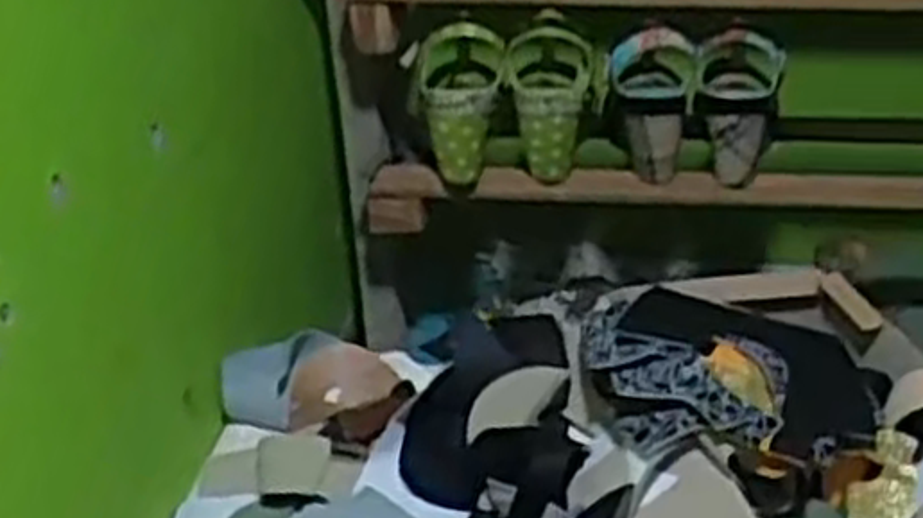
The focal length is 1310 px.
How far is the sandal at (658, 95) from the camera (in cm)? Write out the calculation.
Edges: (671, 26), (643, 181)
True span ≈ 14.6 cm
Span in pixels = sqrt((671 - 643)^2 + (181 - 26)^2) = 158 px
Distance = focal length * true span / span in pixels = 1310 * 14.6 / 158 = 121.1 cm
